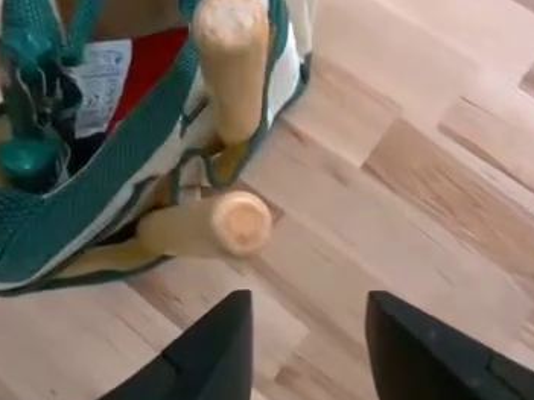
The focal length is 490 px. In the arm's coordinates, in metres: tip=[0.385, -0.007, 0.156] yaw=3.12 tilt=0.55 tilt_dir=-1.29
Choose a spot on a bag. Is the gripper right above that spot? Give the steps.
Bag: at (37, 233)
Where the gripper would land: (346, 308)
Error right in the image ≈ -0.080 m
Error up in the image ≈ 0.021 m
Image right, in the arm's axes = (cos(yaw), sin(yaw)) = (cos(3.12), sin(3.12)) = (-1.000, 0.022)
Image up, in the arm's axes = (-sin(yaw), cos(yaw)) = (-0.022, -1.000)
Move = error right × image right + error up × image up = -0.080 × (-1.000, 0.022) + 0.021 × (-0.022, -1.000) = (0.080, -0.023) m
Goal = tip + move = (0.385, -0.007) + (0.080, -0.023) = (0.465, -0.030) m
Length of the move = √(0.080² + (-0.023)²) = 0.083 m
Lined up (within 0.02 m)? 0.083 ≥ 0.02, so no
